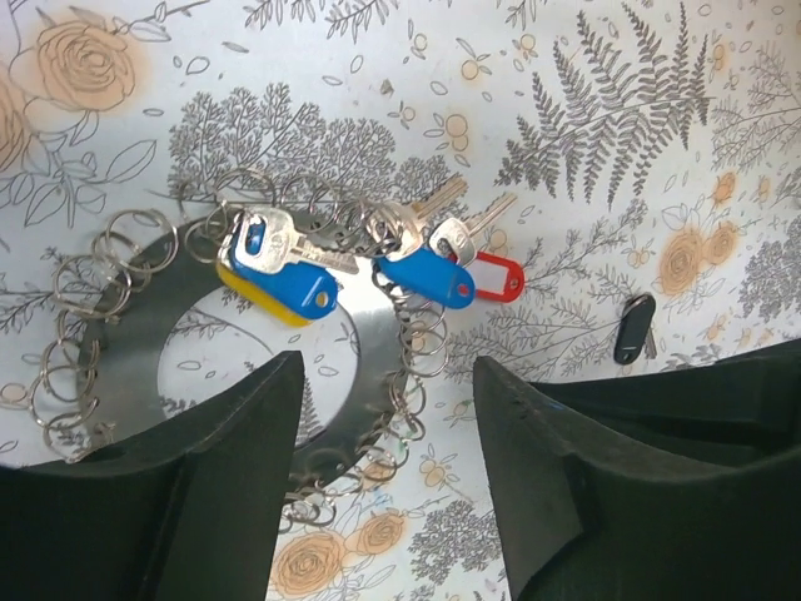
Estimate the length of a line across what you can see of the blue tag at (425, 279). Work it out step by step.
Actual size ≈ 2.0 cm
Opposite edges: (418, 294), (437, 254)
Size in pixels = √((437 − 418)² + (294 − 254)²) = 44 px
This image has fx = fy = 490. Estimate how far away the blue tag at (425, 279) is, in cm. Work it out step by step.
Depth = focal length × actual size ÷ size in pixels = 490 × 2.0 ÷ 44 = 22.3 cm
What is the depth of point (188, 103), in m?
0.17
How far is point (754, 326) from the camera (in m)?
0.38
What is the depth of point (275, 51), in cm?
17.8
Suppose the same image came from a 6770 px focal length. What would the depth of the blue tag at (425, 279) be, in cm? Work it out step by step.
Depth = focal length × actual size ÷ size in pixels = 6770 × 2.0 ÷ 44 = 307.7 cm
